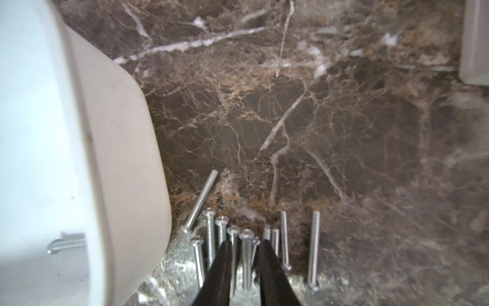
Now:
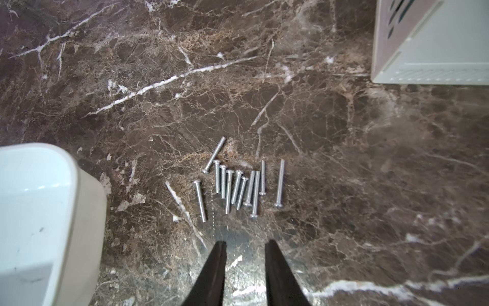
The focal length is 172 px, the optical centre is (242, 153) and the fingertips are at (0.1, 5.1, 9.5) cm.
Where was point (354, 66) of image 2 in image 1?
[432, 53]
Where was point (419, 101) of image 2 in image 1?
out of view
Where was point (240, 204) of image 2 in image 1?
[250, 280]
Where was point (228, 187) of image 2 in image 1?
[232, 255]
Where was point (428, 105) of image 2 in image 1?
out of view
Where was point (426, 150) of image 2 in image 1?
out of view
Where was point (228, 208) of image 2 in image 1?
[233, 287]
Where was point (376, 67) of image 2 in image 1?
[474, 56]
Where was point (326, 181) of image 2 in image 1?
[385, 243]
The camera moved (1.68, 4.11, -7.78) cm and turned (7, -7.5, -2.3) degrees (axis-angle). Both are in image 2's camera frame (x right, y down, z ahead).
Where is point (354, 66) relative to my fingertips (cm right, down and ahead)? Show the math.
In image 1: (432, 53)
Lens distortion: small
Corrected for the turn = (432, 53) rotated by (-7, 7.5, 2.3) degrees = (479, 74)
Parallax in x = 479 - 354 = 125 px
Pixels from centre = 479 - 242 = 237 px
Depth = (focal length · move right - pixels from centre · move ahead) / parallax = (172 · 1.68 - 237 · (-7.78)) / 125 = (288.96 - (-1843.86)) / 125 = 2132.82 / 125 = 17.1 cm
Right of the camera ≈ 11.2 cm
Down from the camera ≈ -8.0 cm
Offset = (right, down, depth) - fingertips = (11.2, -8.0, 17.1) - (0.1, 5.1, 9.5) = (11.1, -13.1, 7.6) cm
Between the fingers? no
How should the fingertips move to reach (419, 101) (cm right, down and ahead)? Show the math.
In image 1: out of view, so can't triangulate
Estimated depth ≈ 15.1 cm
Right of the camera ≈ 15.5 cm
Down from the camera ≈ -4.3 cm
Offset = (right, down, depth) - fingertips = (15.5, -4.3, 15.1) - (0.1, 5.1, 9.5) = (15.4, -9.4, 5.6) cm
Between the fingers? no
